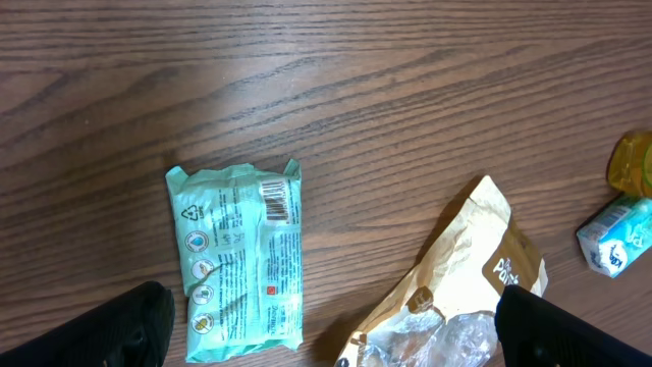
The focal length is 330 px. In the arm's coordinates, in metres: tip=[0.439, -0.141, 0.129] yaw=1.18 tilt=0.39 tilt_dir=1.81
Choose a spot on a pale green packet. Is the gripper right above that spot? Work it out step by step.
Pale green packet: at (236, 203)
Where the gripper would land: (266, 200)
Offset right in the image ≈ -0.017 m
Offset up in the image ≈ -0.001 m
Image right, in the arm's axes = (cos(yaw), sin(yaw)) = (cos(1.18), sin(1.18)) = (0.381, 0.925)
Image up, in the arm's axes = (-sin(yaw), cos(yaw)) = (-0.925, 0.381)
Move = offset right × image right + offset up × image up = -0.017 × (0.381, 0.925) + (-0.001) × (-0.925, 0.381) = (-0.006, -0.016) m
New position = tip + move = (0.439, -0.141) + (-0.006, -0.016) = (0.433, -0.157) m
Distance to move = √((-0.006)² + (-0.016)²) = 0.017 m
Lined up (within 0.02 m)? 0.017 < 0.02, so yes
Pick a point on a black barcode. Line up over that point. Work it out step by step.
Black barcode: at (275, 197)
Where the gripper would land: (266, 200)
Offset right in the image ≈ 0.006 m
Offset up in the image ≈ 0.001 m
Image right, in the arm's axes = (cos(yaw), sin(yaw)) = (cos(1.18), sin(1.18)) = (0.381, 0.925)
Image up, in the arm's axes = (-sin(yaw), cos(yaw)) = (-0.925, 0.381)
Move = offset right × image right + offset up × image up = 0.006 × (0.381, 0.925) + 0.001 × (-0.925, 0.381) = (0.001, 0.006) m
New position = tip + move = (0.439, -0.141) + (0.001, 0.006) = (0.440, -0.135) m
Distance to move = √(0.001² + 0.006²) = 0.006 m
Lined up to begin with (within 0.02 m)? 0.006 < 0.02, so yes
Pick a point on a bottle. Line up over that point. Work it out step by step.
Bottle: at (630, 164)
Where the gripper would land: (266, 200)
Offset right in the image ≈ 0.337 m
Offset up in the image ≈ 0.005 m
Image right, in the arm's axes = (cos(yaw), sin(yaw)) = (cos(1.18), sin(1.18)) = (0.381, 0.925)
Image up, in the arm's axes = (-sin(yaw), cos(yaw)) = (-0.925, 0.381)
Move = offset right × image right + offset up × image up = 0.337 × (0.381, 0.925) + 0.005 × (-0.925, 0.381) = (0.124, 0.314) m
New position = tip + move = (0.439, -0.141) + (0.124, 0.314) = (0.563, 0.173) m
Distance to move = √(0.124² + 0.314²) = 0.338 m
Lined up to begin with (within 0.02 m)? 0.338 ≥ 0.02, so no
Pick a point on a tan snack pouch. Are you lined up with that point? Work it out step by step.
Tan snack pouch: at (481, 258)
Where the gripper would land: (266, 200)
Offset right in the image ≈ 0.163 m
Offset up in the image ≈ -0.058 m
Image right, in the arm's axes = (cos(yaw), sin(yaw)) = (cos(1.18), sin(1.18)) = (0.381, 0.925)
Image up, in the arm's axes = (-sin(yaw), cos(yaw)) = (-0.925, 0.381)
Move = offset right × image right + offset up × image up = 0.163 × (0.381, 0.925) + (-0.058) × (-0.925, 0.381) = (0.116, 0.129) m
New position = tip + move = (0.439, -0.141) + (0.116, 0.129) = (0.555, -0.012) m
Distance to move = √(0.116² + 0.129²) = 0.173 m
Lined up (within 0.02 m)? 0.173 ≥ 0.02, so no
